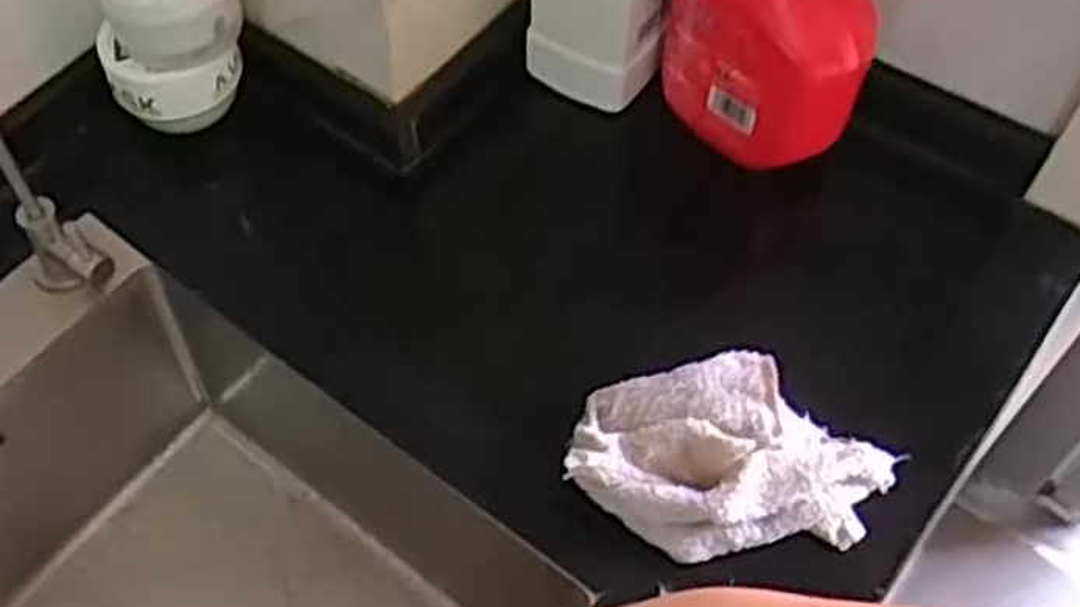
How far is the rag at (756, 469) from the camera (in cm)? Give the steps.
Edges: (563, 457), (905, 457)
Actual span ~ 17.7 cm
Span in pixels = 905 - 563 = 342 px
Focal length ~ 1100 px
Distance from the camera = focal length * actual span / span in pixels = 1100 * 17.7 / 342 = 56.9 cm
